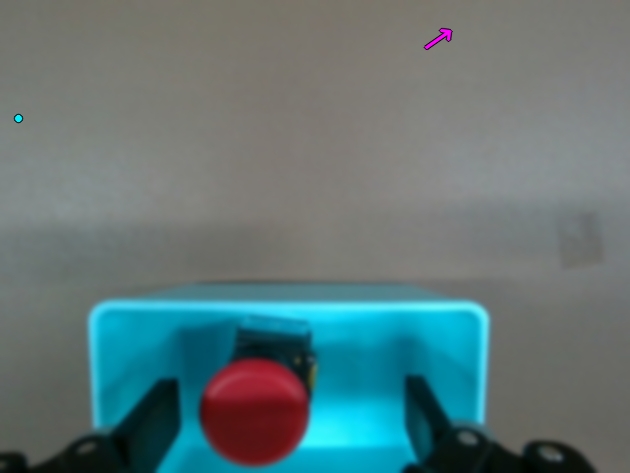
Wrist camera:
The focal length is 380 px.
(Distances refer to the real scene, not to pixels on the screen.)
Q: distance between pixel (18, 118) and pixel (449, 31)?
Roughly 0.228 meters in a straight line.
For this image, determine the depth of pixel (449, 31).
It's about 0.196 meters away.
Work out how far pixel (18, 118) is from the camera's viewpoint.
Estimated at 0.197 meters.
